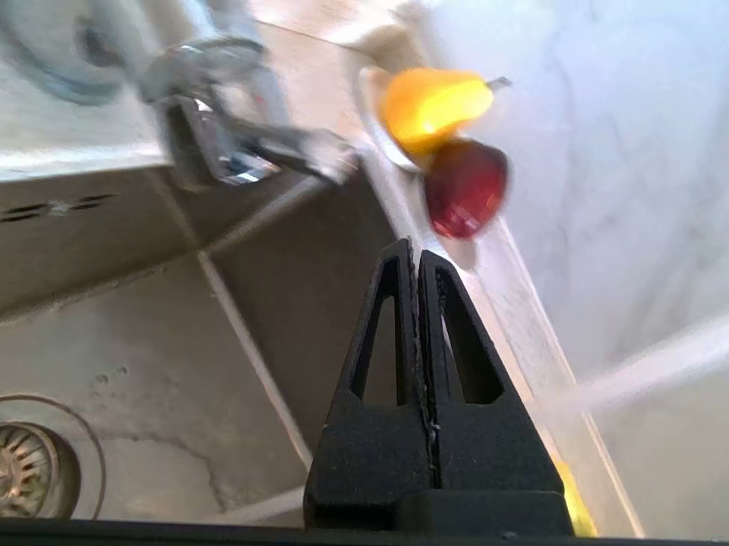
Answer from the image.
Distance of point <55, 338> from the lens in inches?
Around 14.7 inches.
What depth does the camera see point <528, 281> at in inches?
Around 20.7 inches.
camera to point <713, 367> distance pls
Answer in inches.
Around 18.6 inches.
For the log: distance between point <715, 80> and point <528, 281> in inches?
Around 9.4 inches.
